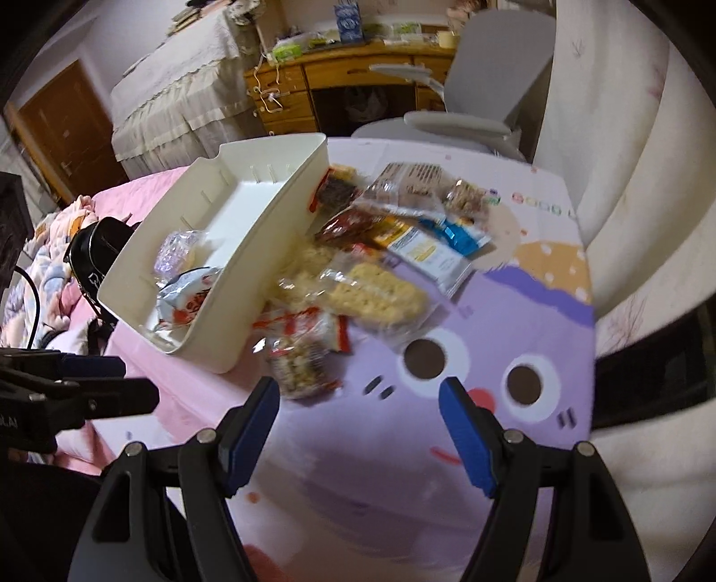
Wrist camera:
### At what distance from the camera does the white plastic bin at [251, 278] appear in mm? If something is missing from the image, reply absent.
about 249 millimetres

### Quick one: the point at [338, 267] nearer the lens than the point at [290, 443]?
no

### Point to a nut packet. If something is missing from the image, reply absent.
[300, 366]

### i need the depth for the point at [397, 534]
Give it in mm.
about 172 millimetres

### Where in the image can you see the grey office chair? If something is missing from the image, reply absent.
[474, 112]

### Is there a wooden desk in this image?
yes

